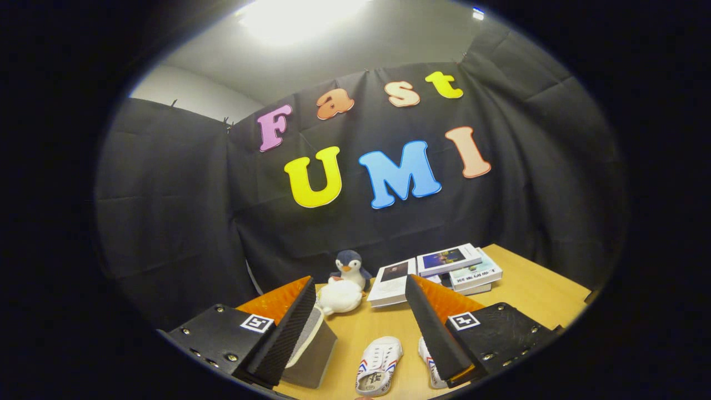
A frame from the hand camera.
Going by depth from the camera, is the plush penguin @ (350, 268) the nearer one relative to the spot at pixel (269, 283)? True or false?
True
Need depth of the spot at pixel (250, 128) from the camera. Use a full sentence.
The depth of the spot at pixel (250, 128) is 1037 mm.
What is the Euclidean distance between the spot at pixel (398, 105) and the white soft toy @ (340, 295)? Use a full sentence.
The actual distance between the spot at pixel (398, 105) and the white soft toy @ (340, 295) is close to 1098 mm.
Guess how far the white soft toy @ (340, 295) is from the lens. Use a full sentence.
In this image, the depth of the white soft toy @ (340, 295) is roughly 552 mm.
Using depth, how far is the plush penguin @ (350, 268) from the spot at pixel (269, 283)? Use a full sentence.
As the crow flies, the plush penguin @ (350, 268) to the spot at pixel (269, 283) is 735 mm.
